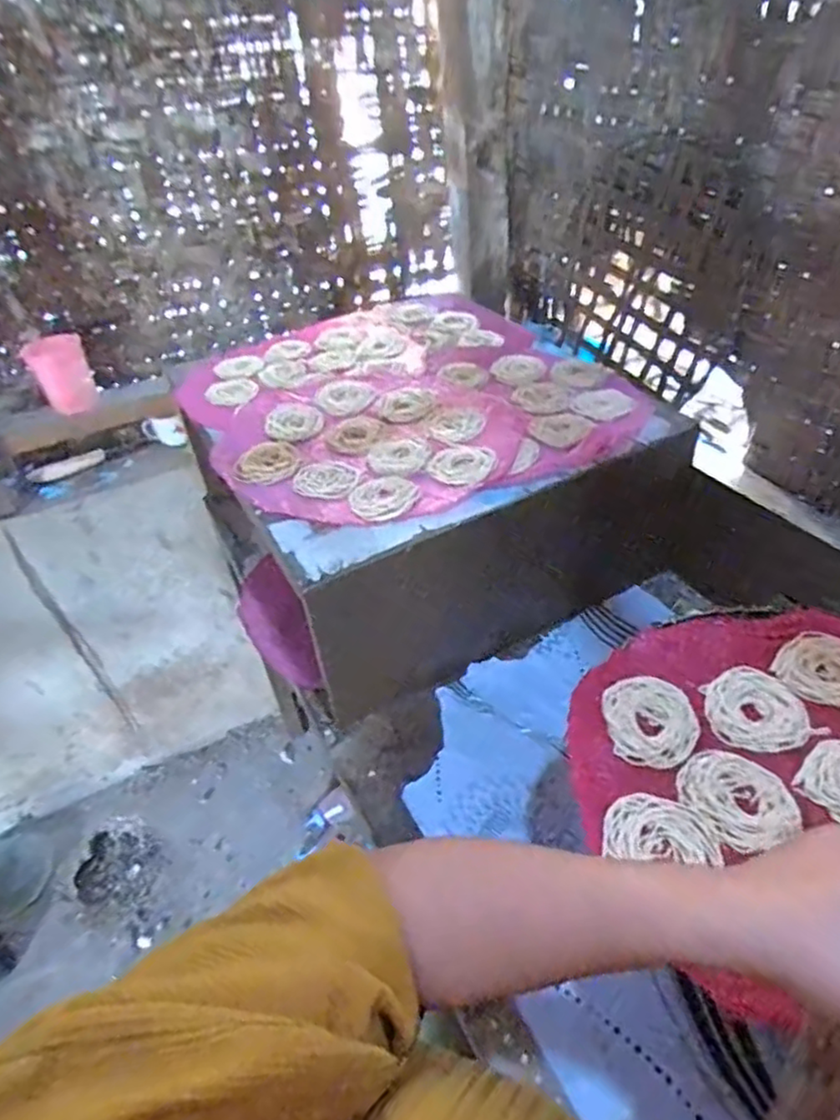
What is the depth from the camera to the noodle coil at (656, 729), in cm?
53.3
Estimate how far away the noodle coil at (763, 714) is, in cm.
53.3
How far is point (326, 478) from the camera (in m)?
0.77
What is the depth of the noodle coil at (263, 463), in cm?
80.9
